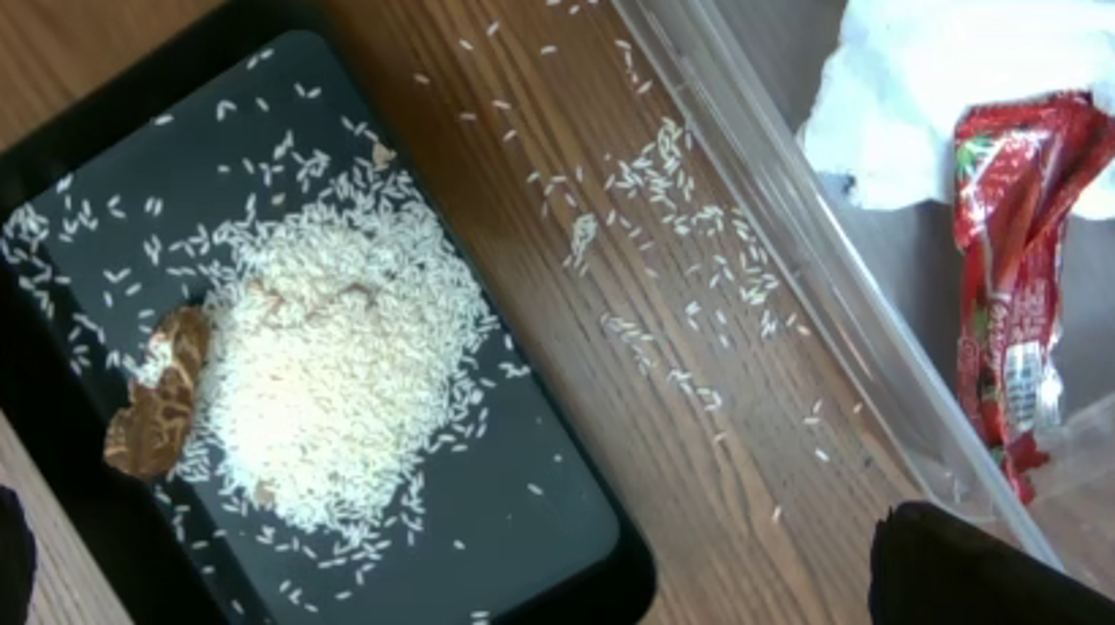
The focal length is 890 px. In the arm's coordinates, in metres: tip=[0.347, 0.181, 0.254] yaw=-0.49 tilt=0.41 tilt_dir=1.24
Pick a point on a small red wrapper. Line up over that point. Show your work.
Small red wrapper: at (1037, 145)
Spot straight below the gripper: (499, 277)
Error right in the picture ≈ 0.182 m
Error up in the picture ≈ 0.052 m
Picture right, in the arm's axes = (cos(yaw), sin(yaw)) = (cos(-0.49), sin(-0.49)) = (0.882, -0.471)
Picture up, in the arm's axes = (-sin(yaw), cos(yaw)) = (0.471, 0.882)
Move = error right × picture right + error up × picture up = 0.182 × (0.882, -0.471) + 0.052 × (0.471, 0.882) = (0.185, -0.040) m
New position = tip + move = (0.347, 0.181) + (0.185, -0.040) = (0.532, 0.141) m
Length of the move = √(0.185² + (-0.040)²) = 0.189 m
Lined up already (within 0.02 m)? 0.189 ≥ 0.02, so no
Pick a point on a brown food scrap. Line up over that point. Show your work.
Brown food scrap: at (156, 422)
Spot straight below the gripper: (499, 277)
Error right in the picture ≈ -0.134 m
Error up in the picture ≈ -0.058 m
Picture right, in the arm's axes = (cos(yaw), sin(yaw)) = (cos(-0.49), sin(-0.49)) = (0.882, -0.471)
Picture up, in the arm's axes = (-sin(yaw), cos(yaw)) = (0.471, 0.882)
Move = error right × picture right + error up × picture up = -0.134 × (0.882, -0.471) + (-0.058) × (0.471, 0.882) = (-0.146, 0.012) m
New position = tip + move = (0.347, 0.181) + (-0.146, 0.012) = (0.201, 0.193) m
Length of the move = √((-0.146)² + 0.012²) = 0.146 m
Lined up already (within 0.02 m)? 0.146 ≥ 0.02, so no
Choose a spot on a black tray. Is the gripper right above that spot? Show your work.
Black tray: at (547, 566)
Spot straight below the gripper: (499, 277)
Error right in the picture ≈ 0.021 m
Error up in the picture ≈ -0.119 m
Picture right, in the arm's axes = (cos(yaw), sin(yaw)) = (cos(-0.49), sin(-0.49)) = (0.882, -0.471)
Picture up, in the arm's axes = (-sin(yaw), cos(yaw)) = (0.471, 0.882)
Move = error right × picture right + error up × picture up = 0.021 × (0.882, -0.471) + (-0.119) × (0.471, 0.882) = (-0.038, -0.115) m
New position = tip + move = (0.347, 0.181) + (-0.038, -0.115) = (0.309, 0.066) m
Length of the move = √((-0.038)² + (-0.115)²) = 0.121 m
Lined up (within 0.02 m)? 0.121 ≥ 0.02, so no
